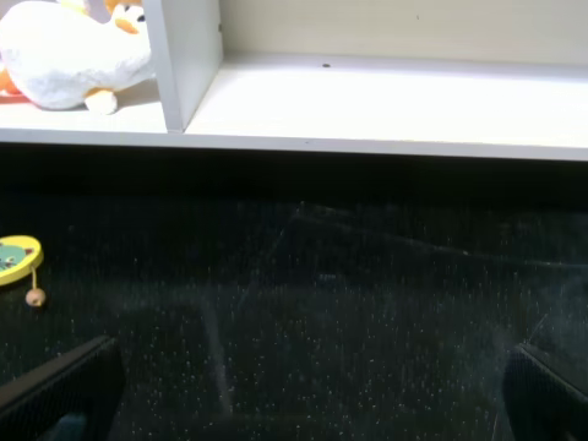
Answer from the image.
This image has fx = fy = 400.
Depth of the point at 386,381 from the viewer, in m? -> ~0.239 m
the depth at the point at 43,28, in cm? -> ~28.8 cm
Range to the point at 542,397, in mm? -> ~79 mm
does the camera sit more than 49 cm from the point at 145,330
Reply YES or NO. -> NO
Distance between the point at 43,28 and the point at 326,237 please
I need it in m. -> ~0.257 m
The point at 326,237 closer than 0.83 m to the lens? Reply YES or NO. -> YES
